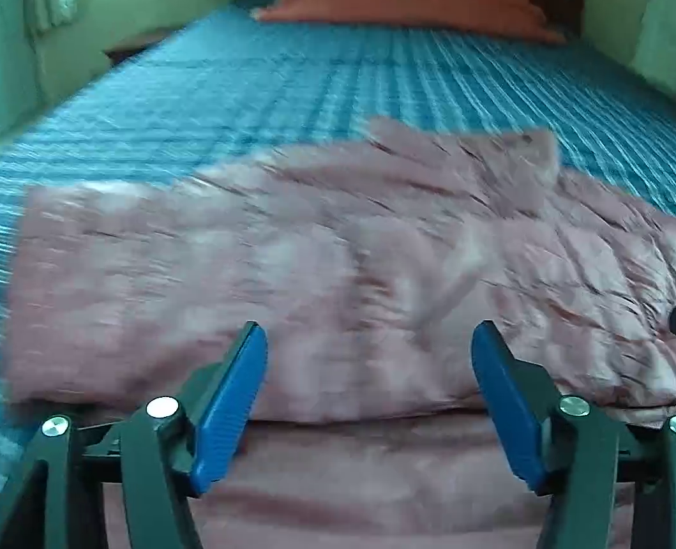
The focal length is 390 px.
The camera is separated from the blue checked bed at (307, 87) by 51 centimeters.
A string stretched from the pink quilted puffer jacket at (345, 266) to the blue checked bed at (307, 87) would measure 40 centimeters.
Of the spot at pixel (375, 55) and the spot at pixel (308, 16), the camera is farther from the spot at pixel (308, 16).
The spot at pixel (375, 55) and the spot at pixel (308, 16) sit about 49 centimeters from each other.
